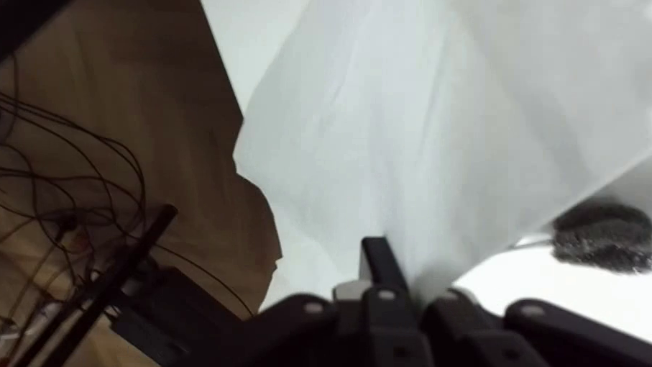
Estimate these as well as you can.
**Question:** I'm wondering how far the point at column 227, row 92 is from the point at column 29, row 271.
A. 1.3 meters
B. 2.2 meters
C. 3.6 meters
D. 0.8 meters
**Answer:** A

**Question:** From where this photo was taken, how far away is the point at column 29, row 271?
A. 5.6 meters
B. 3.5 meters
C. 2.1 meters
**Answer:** C

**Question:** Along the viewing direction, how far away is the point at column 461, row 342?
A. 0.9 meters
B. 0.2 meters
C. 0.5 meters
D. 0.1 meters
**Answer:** D

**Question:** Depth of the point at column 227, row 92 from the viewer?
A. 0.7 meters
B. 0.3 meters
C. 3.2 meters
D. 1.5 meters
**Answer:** D

